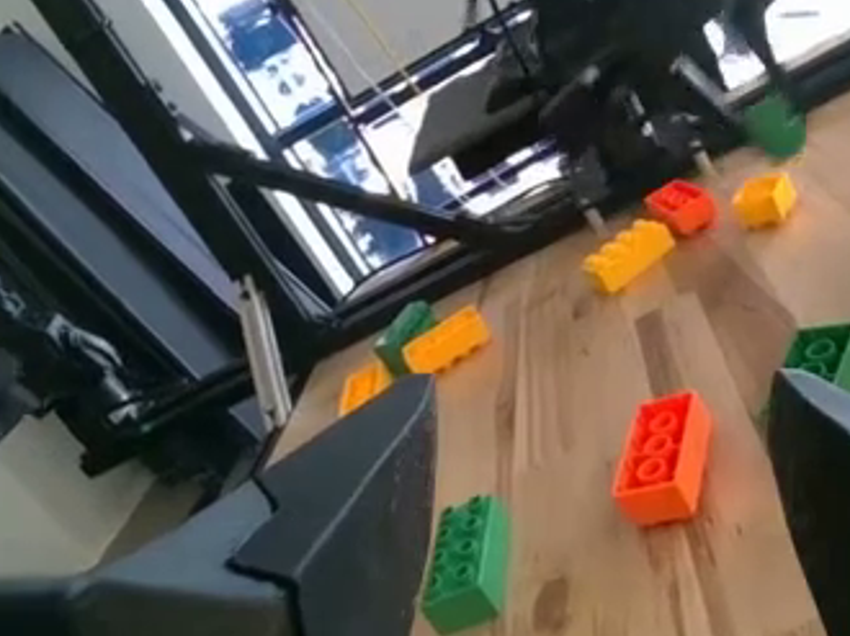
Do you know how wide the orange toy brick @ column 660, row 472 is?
0.037 m

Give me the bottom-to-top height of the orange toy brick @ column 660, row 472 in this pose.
0.022 m

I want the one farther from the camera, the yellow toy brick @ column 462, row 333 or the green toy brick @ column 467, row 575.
the yellow toy brick

